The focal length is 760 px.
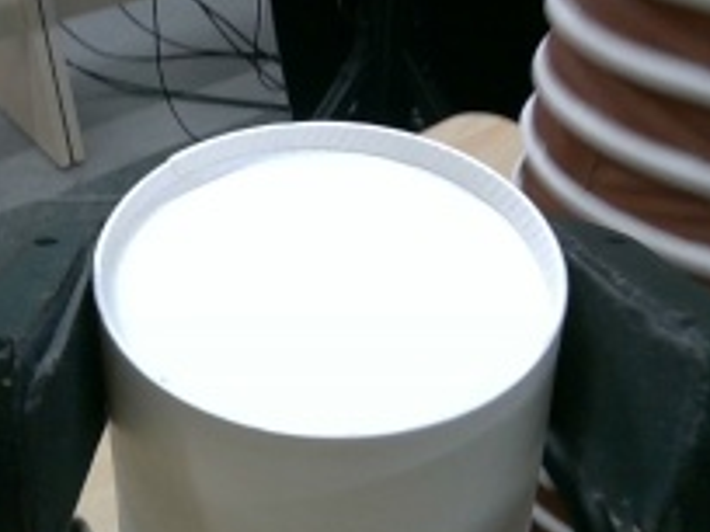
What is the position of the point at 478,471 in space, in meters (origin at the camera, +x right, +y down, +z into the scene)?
(0.012, 0.021, 0.082)

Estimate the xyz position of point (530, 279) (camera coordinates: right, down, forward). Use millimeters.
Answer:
(20, 1, 92)

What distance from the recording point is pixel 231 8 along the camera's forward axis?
1.748 meters

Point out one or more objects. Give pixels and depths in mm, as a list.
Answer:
- white cup (332, 283): 89 mm

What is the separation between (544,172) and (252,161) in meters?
0.067

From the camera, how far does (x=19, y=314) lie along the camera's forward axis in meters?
0.073

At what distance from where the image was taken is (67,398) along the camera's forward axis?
7.6 cm

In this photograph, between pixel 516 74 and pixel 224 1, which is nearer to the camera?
pixel 516 74

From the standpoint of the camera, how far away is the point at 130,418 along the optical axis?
8.2 centimetres

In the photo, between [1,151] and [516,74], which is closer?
[516,74]

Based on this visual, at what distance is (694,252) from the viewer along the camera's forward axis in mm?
132

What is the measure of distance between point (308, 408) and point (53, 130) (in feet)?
5.342

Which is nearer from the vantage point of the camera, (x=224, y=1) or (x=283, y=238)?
(x=283, y=238)

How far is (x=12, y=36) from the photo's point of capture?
4.419 feet

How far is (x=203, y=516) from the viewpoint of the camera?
0.265ft

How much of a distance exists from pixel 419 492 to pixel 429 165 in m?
0.048

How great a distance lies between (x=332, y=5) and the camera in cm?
132.6
